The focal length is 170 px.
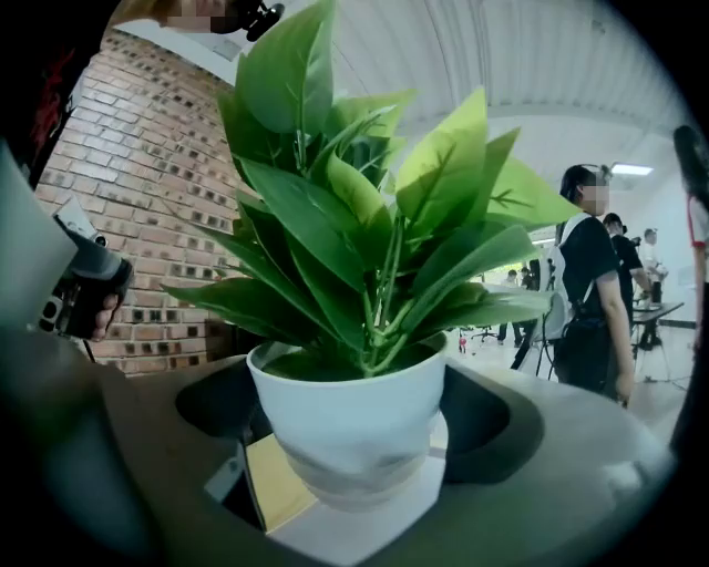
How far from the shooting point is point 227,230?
66.2cm
